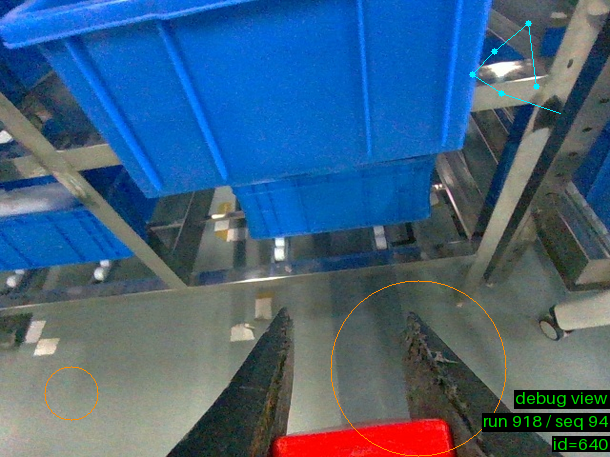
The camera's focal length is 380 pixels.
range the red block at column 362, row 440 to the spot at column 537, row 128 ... 62.0 cm
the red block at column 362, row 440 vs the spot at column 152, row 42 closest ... the red block at column 362, row 440
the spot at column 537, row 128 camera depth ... 55.8 cm
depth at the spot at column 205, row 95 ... 30.6 cm
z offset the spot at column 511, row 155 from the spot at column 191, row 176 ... 25.3 cm
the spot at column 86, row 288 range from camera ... 91.2 cm
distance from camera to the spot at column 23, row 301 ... 91.4 cm
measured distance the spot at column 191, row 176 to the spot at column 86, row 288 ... 71.2 cm
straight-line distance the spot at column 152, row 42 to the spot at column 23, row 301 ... 91.8 cm
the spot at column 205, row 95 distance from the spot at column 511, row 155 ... 52.2 cm
